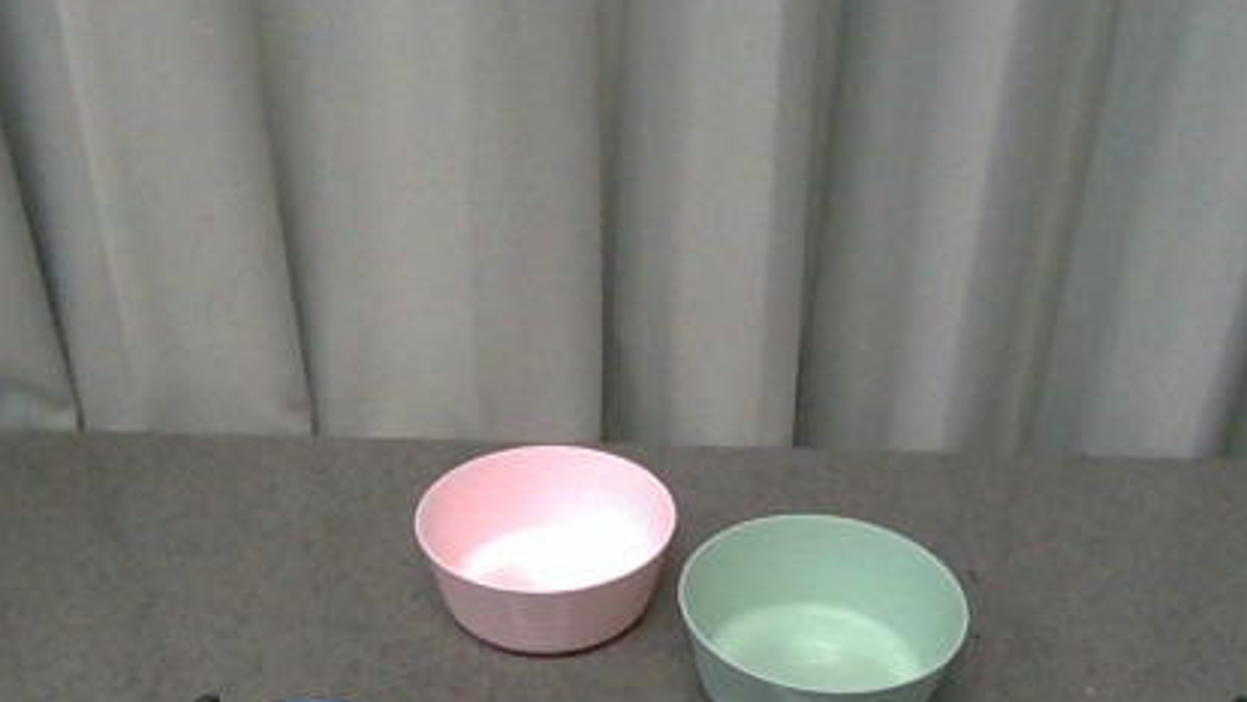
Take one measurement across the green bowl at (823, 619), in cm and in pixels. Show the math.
True span ≈ 11.6 cm
Edges: (691, 634), (965, 634)
Apparent span = 965 - 691 = 274 px
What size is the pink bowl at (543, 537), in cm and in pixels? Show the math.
True span ≈ 11.3 cm
Edges: (423, 549), (664, 549)
Apparent span = 664 - 423 = 241 px
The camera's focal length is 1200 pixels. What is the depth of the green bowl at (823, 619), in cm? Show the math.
Distance = focal length * true span / apparent span = 1200 * 11.6 / 274 = 50.8 cm
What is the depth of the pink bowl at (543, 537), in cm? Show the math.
Distance = focal length * true span / apparent span = 1200 * 11.3 / 241 = 56.3 cm
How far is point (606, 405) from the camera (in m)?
0.732
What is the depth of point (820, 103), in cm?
63.0
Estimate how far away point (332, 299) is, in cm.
68.1
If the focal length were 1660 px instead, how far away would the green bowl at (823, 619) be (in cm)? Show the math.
Distance = focal length * true span / apparent span = 1660 * 11.6 / 274 = 70.3 cm
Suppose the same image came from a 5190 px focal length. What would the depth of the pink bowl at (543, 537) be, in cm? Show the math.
Distance = focal length * true span / apparent span = 5190 * 11.3 / 241 = 243.3 cm
